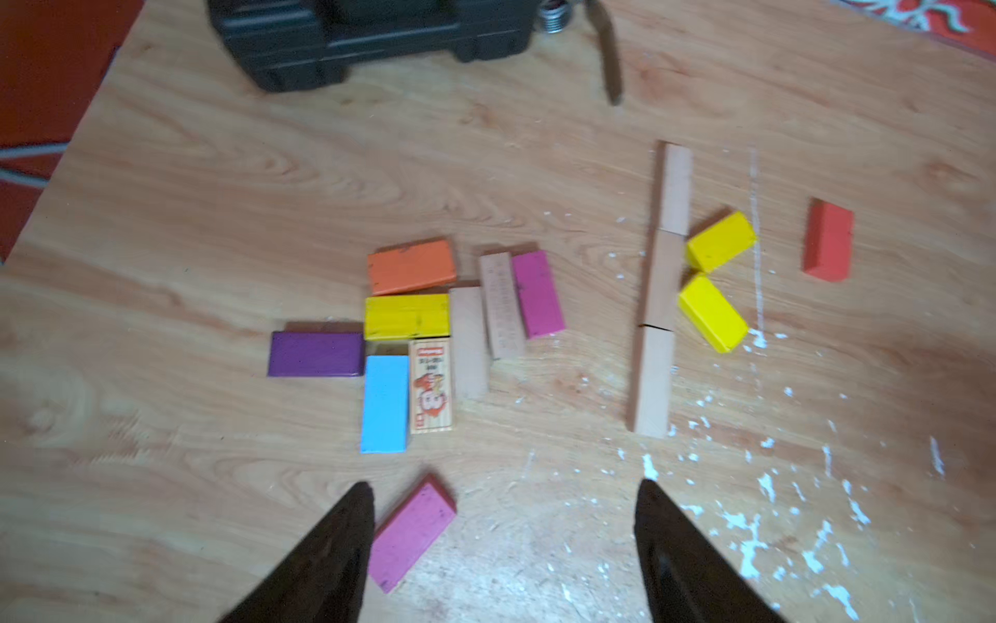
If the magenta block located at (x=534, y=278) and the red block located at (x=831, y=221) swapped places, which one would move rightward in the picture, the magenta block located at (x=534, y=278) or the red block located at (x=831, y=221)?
The magenta block.
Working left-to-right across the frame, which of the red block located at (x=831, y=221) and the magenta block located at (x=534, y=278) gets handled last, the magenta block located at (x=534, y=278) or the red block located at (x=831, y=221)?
The red block.
